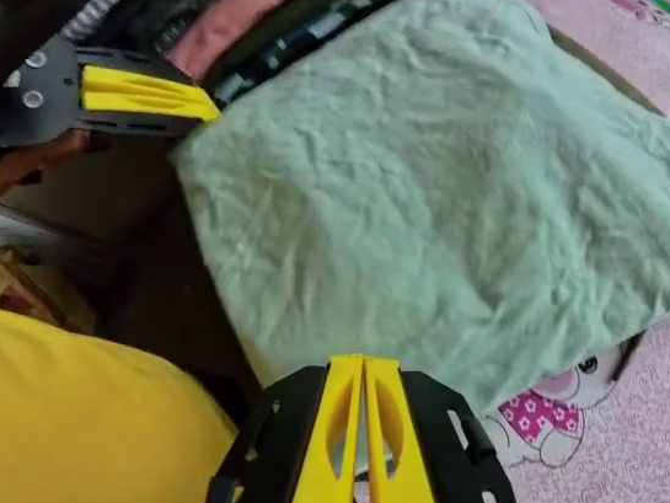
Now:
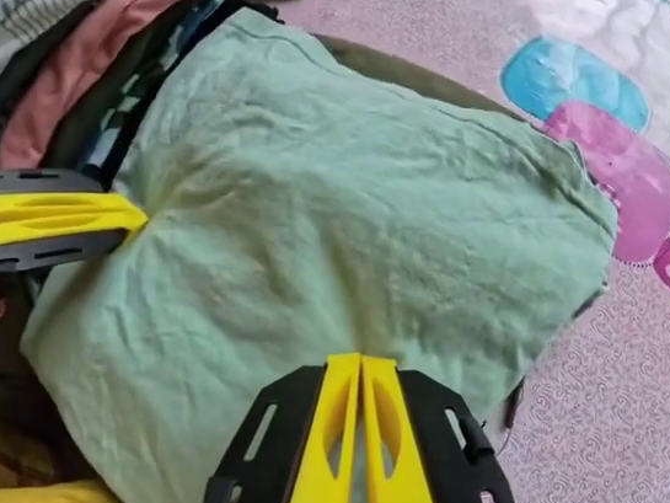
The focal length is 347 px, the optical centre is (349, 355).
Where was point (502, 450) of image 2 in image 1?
[598, 404]
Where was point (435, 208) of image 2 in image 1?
[624, 160]
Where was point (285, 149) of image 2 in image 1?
[518, 72]
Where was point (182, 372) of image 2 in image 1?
[372, 198]
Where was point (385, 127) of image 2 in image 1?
[595, 93]
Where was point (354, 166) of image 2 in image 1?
[570, 106]
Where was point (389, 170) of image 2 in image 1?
[595, 120]
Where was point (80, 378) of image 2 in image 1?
[247, 182]
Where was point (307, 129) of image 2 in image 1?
[536, 68]
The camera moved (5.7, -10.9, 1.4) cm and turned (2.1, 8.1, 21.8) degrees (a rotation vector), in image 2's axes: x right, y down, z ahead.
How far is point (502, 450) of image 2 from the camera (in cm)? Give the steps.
Same point in image 1: (598, 404)
Lens distortion: too large to triangulate
Estimated depth ≈ 26.9 cm
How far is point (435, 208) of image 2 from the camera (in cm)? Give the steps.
Same point in image 1: (624, 160)
Lens distortion: too large to triangulate
Estimated depth ≈ 20.3 cm
